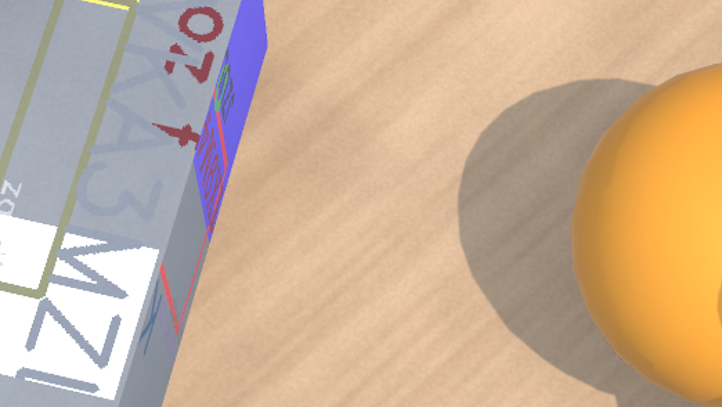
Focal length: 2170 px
Q1. Between pixel (10, 119) and pixel (158, 31), what's the distance in inches?
A1. 1.2

Q2. What's the range from the camera to pixel (354, 256) in inches?
A2. 15.9

Q3. pixel (329, 43) vs pixel (168, 191), which is further away
A3. pixel (329, 43)

Q4. What's the range from the camera to pixel (158, 31) in inches?
A4. 14.8

Q5. Find the distance between pixel (29, 396) and the camera. Measure in inches.
A5. 13.8

